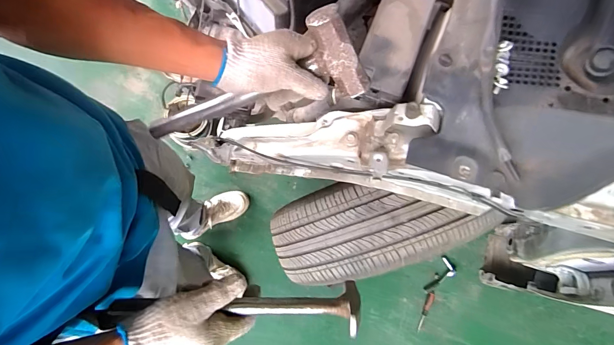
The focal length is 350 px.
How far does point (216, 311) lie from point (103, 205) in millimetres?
167

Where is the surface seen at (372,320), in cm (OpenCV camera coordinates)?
(23.6, 53.6, 125.1)

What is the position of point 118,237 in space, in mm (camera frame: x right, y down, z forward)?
(-218, 76, 402)

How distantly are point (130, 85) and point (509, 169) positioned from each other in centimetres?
145.6

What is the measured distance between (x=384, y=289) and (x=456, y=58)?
1.013 meters

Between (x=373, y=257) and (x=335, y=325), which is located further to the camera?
(x=335, y=325)

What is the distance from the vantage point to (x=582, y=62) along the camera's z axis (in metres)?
0.435

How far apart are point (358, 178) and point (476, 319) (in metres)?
0.979

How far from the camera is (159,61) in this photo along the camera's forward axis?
1.256ft

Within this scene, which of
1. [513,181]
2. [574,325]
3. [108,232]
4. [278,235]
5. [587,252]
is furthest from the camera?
[574,325]

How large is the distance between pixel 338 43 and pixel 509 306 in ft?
4.113

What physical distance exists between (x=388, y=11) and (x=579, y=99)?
0.930 feet

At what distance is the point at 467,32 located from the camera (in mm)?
462

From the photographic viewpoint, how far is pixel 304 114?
2.098ft

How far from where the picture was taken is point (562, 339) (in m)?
1.212

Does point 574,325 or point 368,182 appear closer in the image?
point 368,182

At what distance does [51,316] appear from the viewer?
35.0 centimetres

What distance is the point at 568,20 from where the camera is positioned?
1.362 feet

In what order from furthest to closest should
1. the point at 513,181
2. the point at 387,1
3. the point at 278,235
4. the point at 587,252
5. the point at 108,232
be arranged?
1. the point at 278,235
2. the point at 587,252
3. the point at 387,1
4. the point at 513,181
5. the point at 108,232

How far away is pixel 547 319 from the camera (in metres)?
1.217

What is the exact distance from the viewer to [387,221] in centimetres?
70.6

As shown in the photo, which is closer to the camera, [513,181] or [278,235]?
[513,181]

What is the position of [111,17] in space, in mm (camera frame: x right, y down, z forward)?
(-190, -151, 336)
